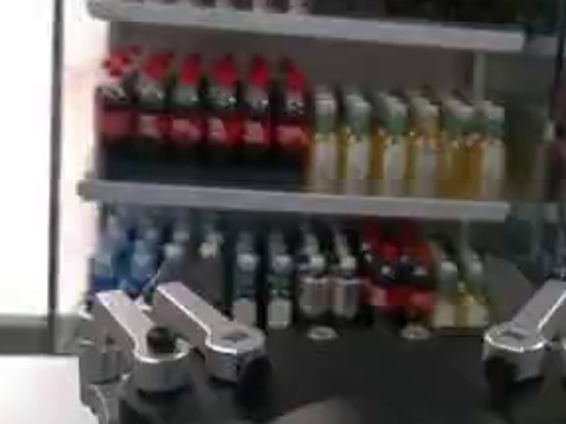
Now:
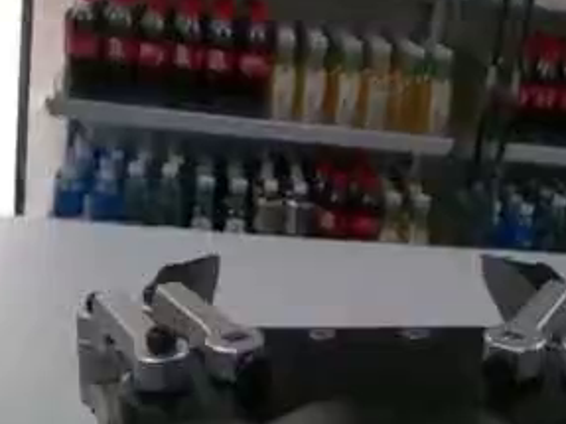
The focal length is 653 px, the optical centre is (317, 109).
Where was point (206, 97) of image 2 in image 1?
[243, 172]
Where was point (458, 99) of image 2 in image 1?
[512, 160]
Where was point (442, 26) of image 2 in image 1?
[490, 83]
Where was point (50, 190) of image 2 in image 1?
[83, 275]
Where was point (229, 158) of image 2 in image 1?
[270, 234]
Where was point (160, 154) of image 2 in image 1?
[197, 233]
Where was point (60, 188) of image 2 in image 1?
[93, 273]
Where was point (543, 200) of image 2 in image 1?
out of view
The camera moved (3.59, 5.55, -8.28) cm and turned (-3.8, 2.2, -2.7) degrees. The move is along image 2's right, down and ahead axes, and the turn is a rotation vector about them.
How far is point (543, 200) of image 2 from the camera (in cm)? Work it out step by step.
Match in image 1: out of view, so can't triangulate
Depth by eye ≈ 160.3 cm
